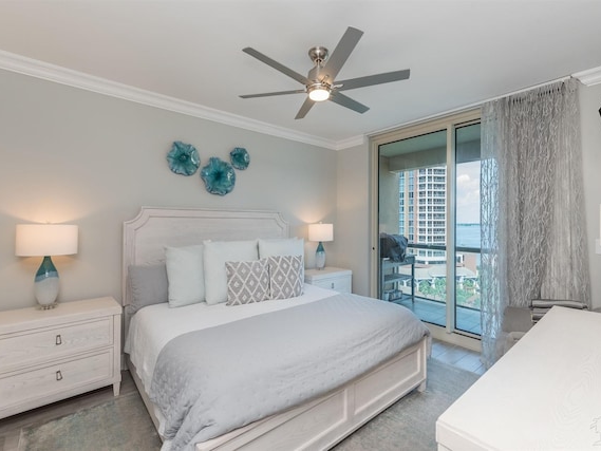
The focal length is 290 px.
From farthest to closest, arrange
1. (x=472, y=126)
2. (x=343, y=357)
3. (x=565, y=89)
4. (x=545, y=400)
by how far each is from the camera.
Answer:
(x=472, y=126), (x=565, y=89), (x=343, y=357), (x=545, y=400)

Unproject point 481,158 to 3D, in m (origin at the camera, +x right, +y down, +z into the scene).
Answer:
(1.80, -0.66, 2.85)

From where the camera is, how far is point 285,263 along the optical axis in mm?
2727

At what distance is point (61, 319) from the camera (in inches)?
82.3

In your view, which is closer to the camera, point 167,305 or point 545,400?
point 545,400

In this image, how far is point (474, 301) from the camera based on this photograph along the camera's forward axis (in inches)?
126

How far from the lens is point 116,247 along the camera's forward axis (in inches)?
106

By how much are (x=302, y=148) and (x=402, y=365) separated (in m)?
2.92

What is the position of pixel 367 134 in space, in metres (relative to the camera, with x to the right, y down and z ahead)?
(0.92, -1.25, 4.01)

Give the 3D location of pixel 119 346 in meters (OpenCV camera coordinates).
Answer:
(-1.37, 0.93, 2.29)

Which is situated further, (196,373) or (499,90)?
(499,90)

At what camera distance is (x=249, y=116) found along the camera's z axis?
3.38 m

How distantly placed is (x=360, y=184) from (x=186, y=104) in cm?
237

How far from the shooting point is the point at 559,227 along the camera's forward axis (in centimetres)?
240

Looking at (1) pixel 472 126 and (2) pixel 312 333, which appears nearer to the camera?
(2) pixel 312 333

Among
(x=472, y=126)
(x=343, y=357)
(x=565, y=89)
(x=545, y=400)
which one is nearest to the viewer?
(x=545, y=400)

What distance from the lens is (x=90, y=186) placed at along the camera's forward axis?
2.59m

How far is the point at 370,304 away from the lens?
7.70ft

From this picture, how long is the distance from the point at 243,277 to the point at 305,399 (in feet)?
4.00

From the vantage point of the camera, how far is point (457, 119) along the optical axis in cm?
317

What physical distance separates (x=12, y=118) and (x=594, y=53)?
4.33 meters

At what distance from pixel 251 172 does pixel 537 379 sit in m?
3.17

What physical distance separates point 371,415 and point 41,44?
3408mm
